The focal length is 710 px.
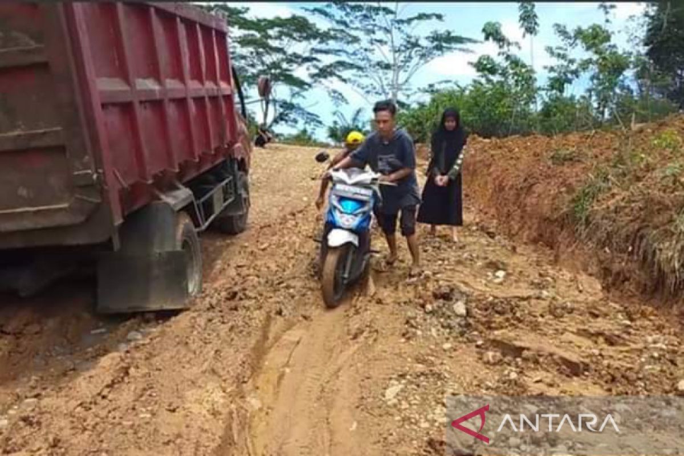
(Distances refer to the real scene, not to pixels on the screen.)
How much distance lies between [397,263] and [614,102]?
628 cm

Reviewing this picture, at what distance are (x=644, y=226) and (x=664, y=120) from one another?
4.19 m

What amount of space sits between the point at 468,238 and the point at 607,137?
2.66m

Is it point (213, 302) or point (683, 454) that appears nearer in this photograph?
point (683, 454)

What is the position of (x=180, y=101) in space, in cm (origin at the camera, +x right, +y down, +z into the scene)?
(-127, -100, 563)

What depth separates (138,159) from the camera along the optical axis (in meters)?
4.57

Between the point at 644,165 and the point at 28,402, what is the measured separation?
16.3 ft

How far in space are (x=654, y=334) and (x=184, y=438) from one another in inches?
113

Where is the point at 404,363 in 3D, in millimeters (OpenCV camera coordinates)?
(362, 777, 4098)

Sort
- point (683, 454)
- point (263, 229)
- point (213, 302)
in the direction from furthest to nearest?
point (263, 229) → point (213, 302) → point (683, 454)

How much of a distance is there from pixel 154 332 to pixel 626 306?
3202 millimetres

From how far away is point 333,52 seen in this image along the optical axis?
2236 cm

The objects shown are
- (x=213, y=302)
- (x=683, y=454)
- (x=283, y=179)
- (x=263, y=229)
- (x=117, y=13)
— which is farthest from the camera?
(x=283, y=179)

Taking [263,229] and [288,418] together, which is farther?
[263,229]

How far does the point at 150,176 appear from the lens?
15.6 feet

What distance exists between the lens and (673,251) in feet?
15.4

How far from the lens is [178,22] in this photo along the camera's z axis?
564cm

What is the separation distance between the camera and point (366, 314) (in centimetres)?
490

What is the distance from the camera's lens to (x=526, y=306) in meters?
4.84

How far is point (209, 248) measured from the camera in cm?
739

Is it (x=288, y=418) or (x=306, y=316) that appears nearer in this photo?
(x=288, y=418)

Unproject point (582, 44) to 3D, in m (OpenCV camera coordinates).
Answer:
(3.86, -2.94, 11.45)

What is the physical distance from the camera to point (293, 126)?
2427 centimetres
